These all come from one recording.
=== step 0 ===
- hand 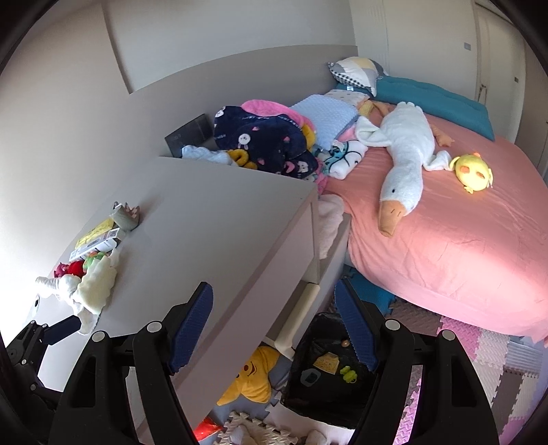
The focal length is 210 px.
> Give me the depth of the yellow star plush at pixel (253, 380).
Around 67.2 cm
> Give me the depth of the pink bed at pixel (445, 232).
Around 51.0 cm
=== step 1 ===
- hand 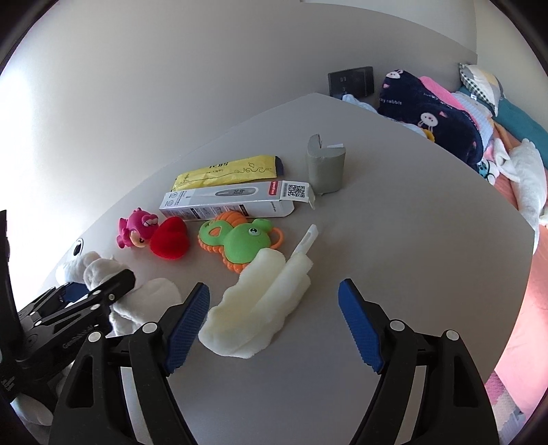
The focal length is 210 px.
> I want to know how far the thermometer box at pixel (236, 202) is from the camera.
Around 19.1 cm
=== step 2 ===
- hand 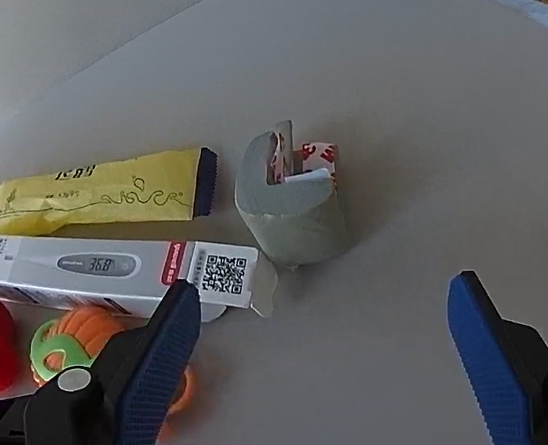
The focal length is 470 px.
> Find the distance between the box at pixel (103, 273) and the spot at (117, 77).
Around 17.4 cm
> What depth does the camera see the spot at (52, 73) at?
Around 31.1 cm
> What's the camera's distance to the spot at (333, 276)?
Around 18.9 cm
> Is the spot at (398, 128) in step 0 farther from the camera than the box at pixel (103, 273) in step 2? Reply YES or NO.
YES
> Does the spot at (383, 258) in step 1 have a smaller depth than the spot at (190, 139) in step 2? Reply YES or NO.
YES
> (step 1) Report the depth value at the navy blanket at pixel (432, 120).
Around 31.4 cm
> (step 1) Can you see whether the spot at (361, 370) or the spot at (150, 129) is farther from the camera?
The spot at (150, 129)
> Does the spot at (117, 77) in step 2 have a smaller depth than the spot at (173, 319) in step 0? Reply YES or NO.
NO
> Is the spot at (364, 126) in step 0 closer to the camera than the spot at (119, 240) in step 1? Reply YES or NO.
NO
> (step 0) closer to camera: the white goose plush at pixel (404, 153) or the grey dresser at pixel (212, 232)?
The grey dresser
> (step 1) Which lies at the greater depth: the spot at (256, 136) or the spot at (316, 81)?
The spot at (316, 81)
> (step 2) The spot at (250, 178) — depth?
Around 15.1 cm
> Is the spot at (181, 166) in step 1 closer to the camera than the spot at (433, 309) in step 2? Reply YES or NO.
NO
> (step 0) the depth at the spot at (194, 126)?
Around 59.2 cm
